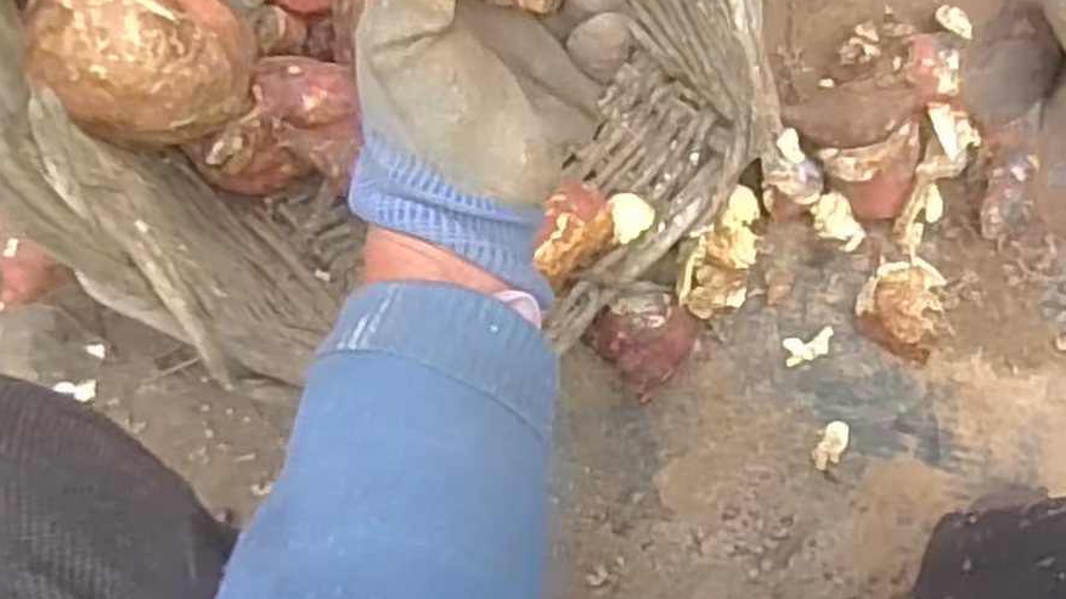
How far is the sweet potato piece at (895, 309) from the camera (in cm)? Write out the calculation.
Opposite edges: (915, 257), (915, 362)
Physical span ≈ 6.9 cm
Span in the image = 362 − 257 = 105 px
Focal length ≈ 960 px
Depth = focal length × physical span / span in the image = 960 × 6.9 / 105 = 63.1 cm
